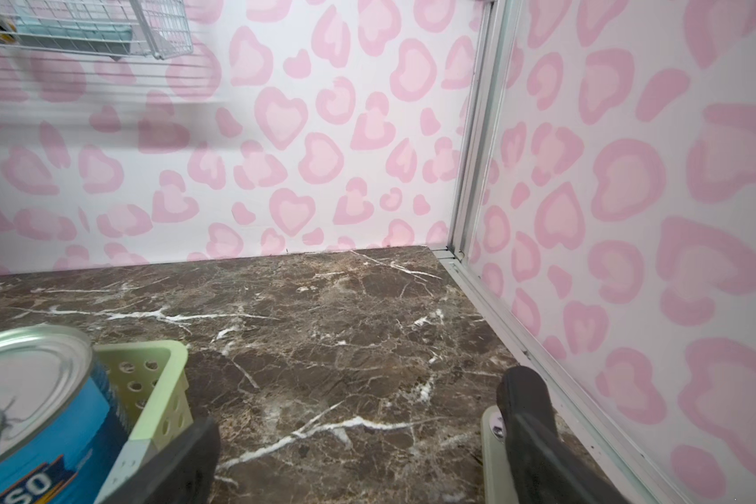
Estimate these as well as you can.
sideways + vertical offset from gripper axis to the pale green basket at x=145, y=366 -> 14.0 cm to the left and 5.4 cm down
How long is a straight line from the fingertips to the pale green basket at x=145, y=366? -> 17.1 cm
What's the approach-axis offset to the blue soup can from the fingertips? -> 1.1 cm
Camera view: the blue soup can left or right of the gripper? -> left
